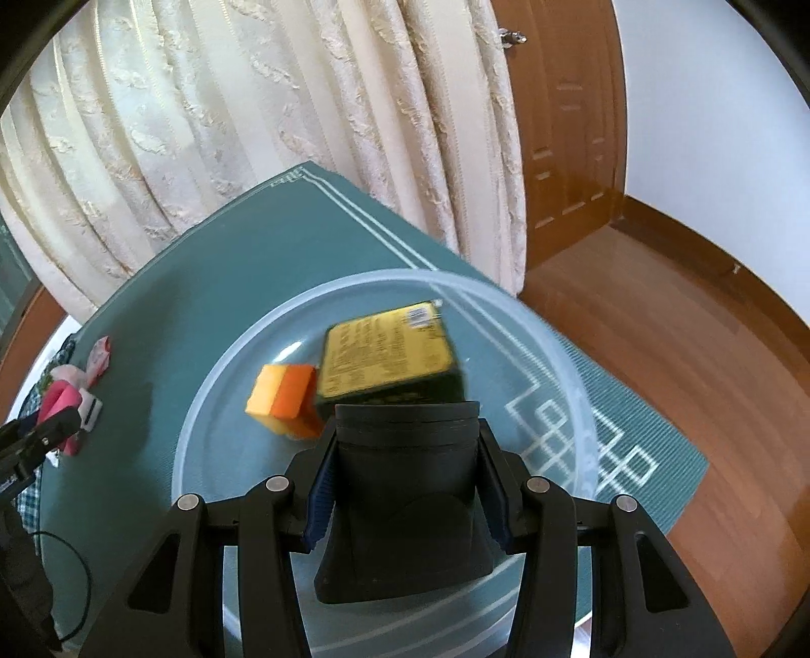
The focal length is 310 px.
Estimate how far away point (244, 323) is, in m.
0.261
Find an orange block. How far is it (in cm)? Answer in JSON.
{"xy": [286, 395], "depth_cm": 15.5}
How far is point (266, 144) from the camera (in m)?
0.514
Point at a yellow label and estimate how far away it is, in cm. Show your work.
Location: (388, 350)
Edge pixels: (322, 364), (444, 334)
Span in pixels = √((444 − 322)² + (364 − 334)²) = 126 px
True span ≈ 6.1 cm
Distance = focal length × true span ÷ span in pixels = 310 × 6.1 ÷ 126 = 15.0 cm
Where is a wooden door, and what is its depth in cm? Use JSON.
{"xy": [567, 127], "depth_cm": 86.0}
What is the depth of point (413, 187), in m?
0.667
